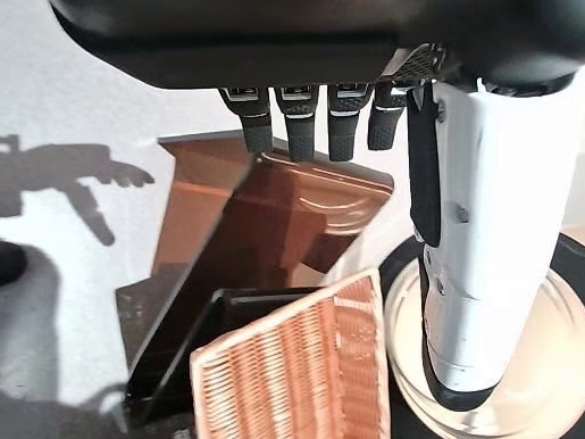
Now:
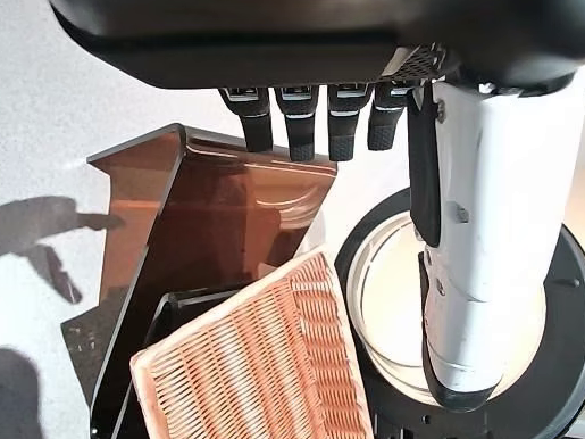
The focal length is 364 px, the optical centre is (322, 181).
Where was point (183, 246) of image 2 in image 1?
[237, 242]
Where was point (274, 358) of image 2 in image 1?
[308, 367]
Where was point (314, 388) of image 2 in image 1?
[339, 402]
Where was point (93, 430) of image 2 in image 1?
[129, 393]
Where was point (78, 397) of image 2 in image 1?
[121, 360]
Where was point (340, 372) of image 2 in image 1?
[368, 393]
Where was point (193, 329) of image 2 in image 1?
[245, 335]
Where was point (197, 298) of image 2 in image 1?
[248, 297]
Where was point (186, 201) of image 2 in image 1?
[249, 203]
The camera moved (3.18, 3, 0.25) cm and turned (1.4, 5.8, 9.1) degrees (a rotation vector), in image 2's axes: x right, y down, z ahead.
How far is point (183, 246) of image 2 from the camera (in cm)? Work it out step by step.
Same point in image 1: (237, 242)
Lens distortion: small
With the camera's turn undone = (237, 242) rotated by (-1.4, -5.8, -9.1) degrees = (209, 269)
Disparity in x = 209 - 183 = 26 px
Pixels from centre = 209 - 322 = -113 px
Depth = (focal length * move right - pixels from centre * move ahead) / disparity = (364 * 3.18 - (-113) * 0.25) / 26 = (1157.52 - (-28.25)) / 26 = 1185.77 / 26 = 45.6 cm
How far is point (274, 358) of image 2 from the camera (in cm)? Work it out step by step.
Same point in image 1: (308, 367)
Lens distortion: small
With the camera's turn undone = (308, 367) rotated by (-1.4, -5.8, -9.1) degrees = (302, 382)
Disparity in x = 302 - 274 = 28 px
Pixels from centre = 302 - 322 = -20 px
Depth = (focal length * move right - pixels from centre * move ahead) / disparity = (364 * 3.18 - (-20) * 0.25) / 28 = (1157.52 - (-5)) / 28 = 1162.52 / 28 = 41.5 cm
